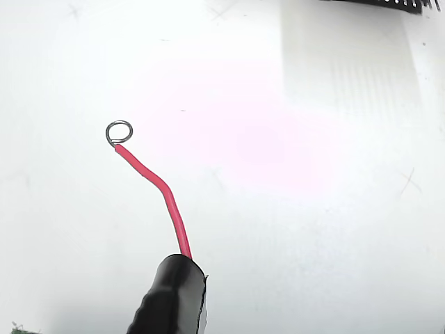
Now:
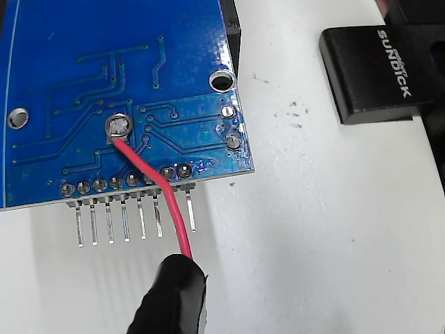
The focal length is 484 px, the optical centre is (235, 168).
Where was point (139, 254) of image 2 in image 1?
[367, 68]
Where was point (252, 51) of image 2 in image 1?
out of view
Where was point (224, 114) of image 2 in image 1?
out of view
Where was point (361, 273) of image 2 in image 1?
out of view
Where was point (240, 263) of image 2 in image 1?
[428, 89]
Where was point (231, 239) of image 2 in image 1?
[423, 75]
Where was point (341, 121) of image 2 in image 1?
out of view
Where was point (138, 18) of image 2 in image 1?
out of view
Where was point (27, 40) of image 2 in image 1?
out of view
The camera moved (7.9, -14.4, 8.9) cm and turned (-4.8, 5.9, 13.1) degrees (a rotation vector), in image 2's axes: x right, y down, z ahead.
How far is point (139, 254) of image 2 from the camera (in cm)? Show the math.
Match in image 1: (367, 68)
Lens distortion: too large to triangulate
Depth ~ 20.9 cm
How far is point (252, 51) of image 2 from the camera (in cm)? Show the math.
Match in image 1: out of view, so can't triangulate
Depth ~ 25.4 cm
